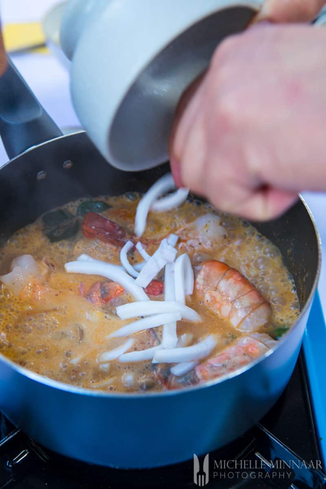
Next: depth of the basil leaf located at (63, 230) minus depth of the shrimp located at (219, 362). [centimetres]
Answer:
12.6 centimeters.
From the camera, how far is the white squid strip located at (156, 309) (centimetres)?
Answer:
43.4 centimeters.
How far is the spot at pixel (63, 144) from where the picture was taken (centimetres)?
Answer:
48.0 centimeters.
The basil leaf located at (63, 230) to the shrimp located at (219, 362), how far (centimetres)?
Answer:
17.9 centimeters.
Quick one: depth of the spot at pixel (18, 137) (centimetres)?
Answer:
46.6 centimeters.
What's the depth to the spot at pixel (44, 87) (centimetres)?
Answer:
64.4 centimeters.
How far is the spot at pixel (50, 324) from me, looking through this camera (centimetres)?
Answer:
44.7 centimeters.
